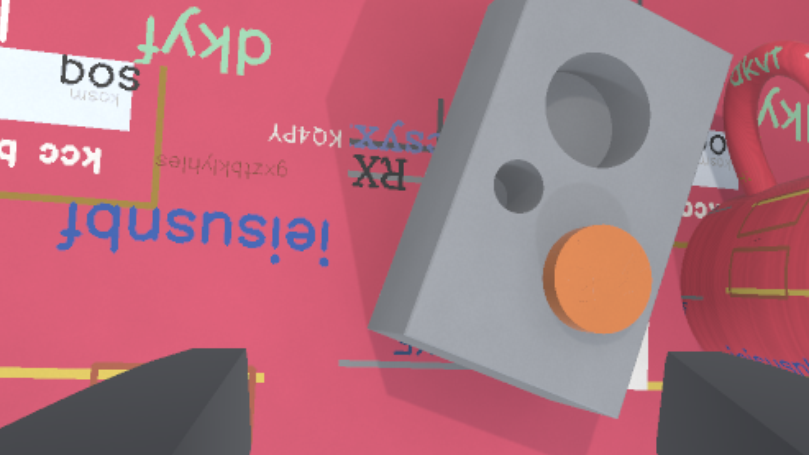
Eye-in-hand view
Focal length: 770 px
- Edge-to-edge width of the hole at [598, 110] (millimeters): 31
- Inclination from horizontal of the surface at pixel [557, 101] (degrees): 0
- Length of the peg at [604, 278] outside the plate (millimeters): 7
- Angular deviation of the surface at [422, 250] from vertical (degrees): 0
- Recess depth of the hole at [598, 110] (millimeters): 19
